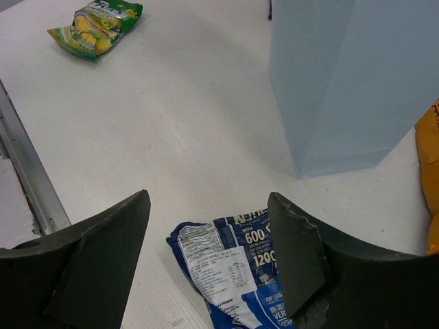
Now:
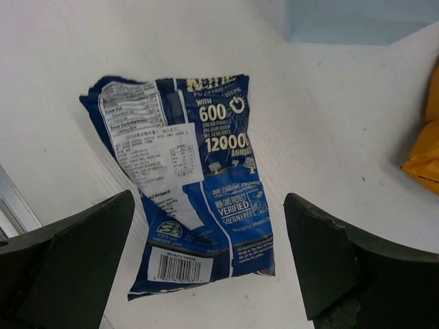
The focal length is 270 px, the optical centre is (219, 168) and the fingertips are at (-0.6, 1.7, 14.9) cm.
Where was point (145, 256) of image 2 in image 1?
out of view
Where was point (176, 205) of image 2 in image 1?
[238, 310]
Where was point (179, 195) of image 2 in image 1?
[240, 302]
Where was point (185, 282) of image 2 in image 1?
out of view
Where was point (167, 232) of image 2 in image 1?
out of view
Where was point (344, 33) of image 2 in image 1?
[338, 166]
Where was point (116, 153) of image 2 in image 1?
[191, 274]
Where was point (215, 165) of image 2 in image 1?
[264, 276]
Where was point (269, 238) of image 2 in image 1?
out of view
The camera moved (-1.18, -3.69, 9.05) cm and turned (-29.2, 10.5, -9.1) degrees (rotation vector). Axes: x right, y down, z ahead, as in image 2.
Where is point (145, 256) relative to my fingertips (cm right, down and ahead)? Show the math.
Match in image 1: out of view, so can't triangulate
Depth ≈ 20.7 cm
Right of the camera = (x - centre x) * depth / focal length = (145 - 219) * 20.7 / 270 = -5.7 cm
Down from the camera = (y - centre y) * depth / focal length = (256 - 168) * 20.7 / 270 = 6.7 cm
Offset = (right, down, depth) - fingertips = (-5.7, 6.7, 20.7) - (-0.6, 1.7, 14.9) = (-5.1, 5.0, 5.8) cm
Between the fingers? no
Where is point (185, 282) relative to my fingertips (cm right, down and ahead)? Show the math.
Match in image 1: out of view, so can't triangulate
Depth ≈ 20.2 cm
Right of the camera = (x - centre x) * depth / focal length = (185 - 219) * 20.2 / 270 = -2.5 cm
Down from the camera = (y - centre y) * depth / focal length = (282 - 168) * 20.2 / 270 = 8.5 cm
Offset = (right, down, depth) - fingertips = (-2.5, 8.5, 20.2) - (-0.6, 1.7, 14.9) = (-1.9, 6.8, 5.3) cm
Between the fingers? no
